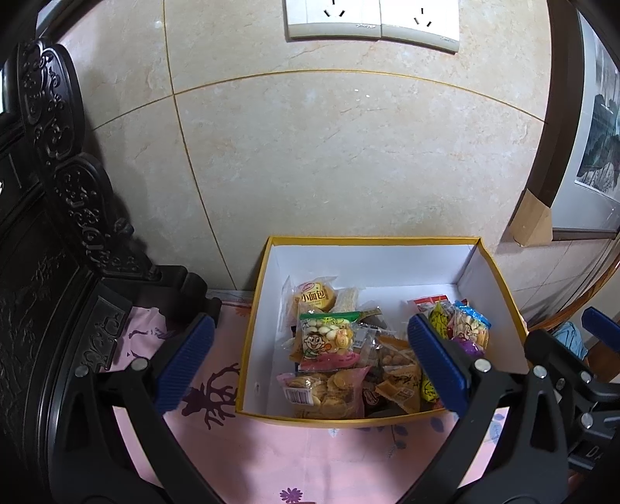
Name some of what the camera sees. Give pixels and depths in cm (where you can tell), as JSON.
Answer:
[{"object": "pink cloth", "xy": [310, 458]}, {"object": "dark carved cabinet", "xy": [58, 233]}, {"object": "pink cookie bag", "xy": [322, 392], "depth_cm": 21.5}, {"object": "green-topped biscuit bag", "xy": [328, 339], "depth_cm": 24.9}, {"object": "small bread pack", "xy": [314, 299], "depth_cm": 33.6}]

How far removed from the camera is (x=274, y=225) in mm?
312

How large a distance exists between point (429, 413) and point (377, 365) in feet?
0.297

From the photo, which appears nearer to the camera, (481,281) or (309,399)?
(309,399)

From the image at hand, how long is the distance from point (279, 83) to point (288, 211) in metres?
0.155

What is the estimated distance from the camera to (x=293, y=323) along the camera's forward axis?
0.331 metres

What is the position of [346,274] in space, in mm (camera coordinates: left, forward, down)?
(-58, 368, 44)

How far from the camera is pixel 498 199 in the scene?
26.5cm

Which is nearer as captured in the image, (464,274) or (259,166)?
(259,166)

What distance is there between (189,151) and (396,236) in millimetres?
291

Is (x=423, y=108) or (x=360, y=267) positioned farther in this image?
(x=360, y=267)

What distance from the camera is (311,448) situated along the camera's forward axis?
215mm

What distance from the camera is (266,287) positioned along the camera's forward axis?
0.977ft

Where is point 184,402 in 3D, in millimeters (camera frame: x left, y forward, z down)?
(178, 250, 222)

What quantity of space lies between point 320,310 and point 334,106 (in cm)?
25.5

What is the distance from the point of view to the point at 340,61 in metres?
0.173

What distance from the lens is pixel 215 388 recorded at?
0.273m

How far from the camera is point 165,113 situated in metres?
0.201
